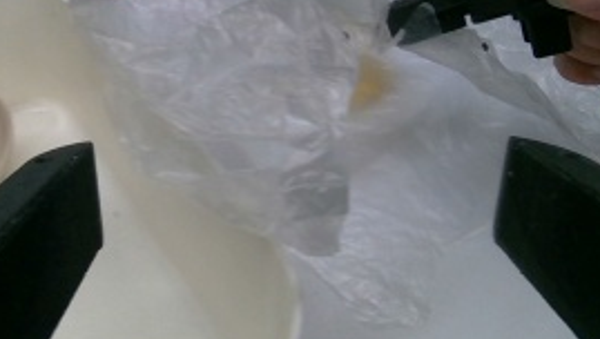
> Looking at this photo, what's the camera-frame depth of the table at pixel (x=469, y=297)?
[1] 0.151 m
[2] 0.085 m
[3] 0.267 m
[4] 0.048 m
[3] 0.267 m
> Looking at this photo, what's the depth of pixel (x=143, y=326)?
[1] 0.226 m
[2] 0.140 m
[1] 0.226 m
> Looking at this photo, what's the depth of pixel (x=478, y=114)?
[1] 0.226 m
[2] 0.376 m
[2] 0.376 m
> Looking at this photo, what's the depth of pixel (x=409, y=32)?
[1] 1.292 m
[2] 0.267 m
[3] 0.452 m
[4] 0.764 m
[2] 0.267 m
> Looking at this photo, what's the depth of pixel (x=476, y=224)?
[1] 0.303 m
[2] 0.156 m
[1] 0.303 m
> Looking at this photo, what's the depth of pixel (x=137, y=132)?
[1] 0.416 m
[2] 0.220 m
[2] 0.220 m
